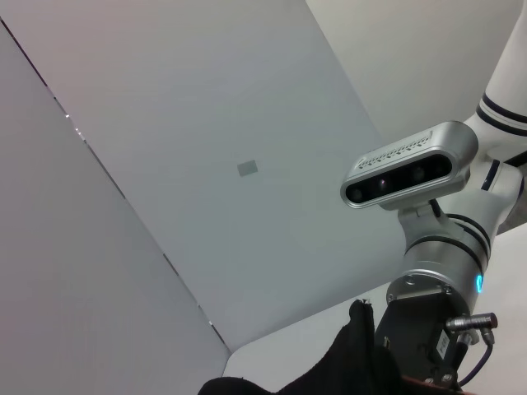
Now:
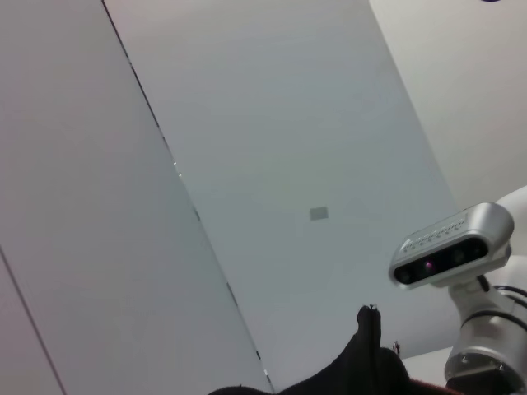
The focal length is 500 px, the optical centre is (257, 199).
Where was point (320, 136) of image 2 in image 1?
[237, 85]
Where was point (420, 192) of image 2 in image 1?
[346, 132]
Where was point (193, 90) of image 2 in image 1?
[87, 49]
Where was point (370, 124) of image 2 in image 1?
[287, 66]
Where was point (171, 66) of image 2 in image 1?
[56, 24]
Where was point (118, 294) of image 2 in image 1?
[40, 297]
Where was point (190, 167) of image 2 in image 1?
[100, 137]
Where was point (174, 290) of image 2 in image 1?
[104, 276]
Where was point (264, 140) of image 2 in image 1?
[177, 97]
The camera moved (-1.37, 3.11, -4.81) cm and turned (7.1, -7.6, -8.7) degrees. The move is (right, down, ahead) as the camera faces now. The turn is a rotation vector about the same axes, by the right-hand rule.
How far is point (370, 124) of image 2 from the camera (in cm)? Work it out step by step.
Same point in image 1: (287, 66)
Lens distortion: small
Without the rotation = (287, 66) rotated by (-7.1, 7.6, 8.7) degrees = (368, 140)
Shift in y = 140 − 124 = 16 px
Pixels from centre = 140 − 199 = -59 px
Depth = (focal length × move down − pixels from centre × move ahead) / shift = (500 × 3.11 − (-59) × (-4.81)) / 16 = (1555 − 283.79) / 16 = 1271.21 / 16 = 79.5 cm
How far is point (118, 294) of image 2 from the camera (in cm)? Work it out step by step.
Same point in image 1: (40, 297)
Lens distortion: small
Without the rotation = (40, 297) rotated by (-7.1, 7.6, 8.7) degrees = (94, 328)
Shift in y = 328 − 294 = 34 px
Pixels from centre = 328 − 199 = 129 px
Depth = (focal length × move down − pixels from centre × move ahead) / shift = (500 × 3.11 − 129 × (-4.81)) / 34 = (1555 − (-620.49)) / 34 = 2175.49 / 34 = 64.0 cm
